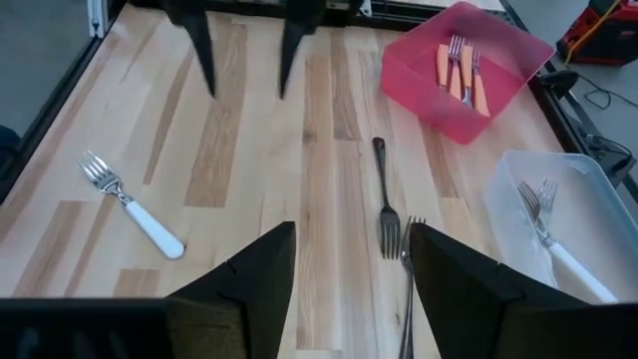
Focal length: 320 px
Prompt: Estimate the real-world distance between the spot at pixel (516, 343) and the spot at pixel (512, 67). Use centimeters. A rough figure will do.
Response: 65 centimeters.

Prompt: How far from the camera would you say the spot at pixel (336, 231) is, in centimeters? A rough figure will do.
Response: 37 centimeters.

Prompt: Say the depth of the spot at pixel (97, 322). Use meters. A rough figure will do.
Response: 0.03 meters.

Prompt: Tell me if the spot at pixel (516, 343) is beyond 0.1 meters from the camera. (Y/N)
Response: N.

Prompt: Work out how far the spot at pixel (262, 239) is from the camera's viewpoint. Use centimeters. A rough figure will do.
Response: 9 centimeters.

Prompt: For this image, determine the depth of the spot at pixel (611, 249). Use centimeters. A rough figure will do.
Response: 36 centimeters.

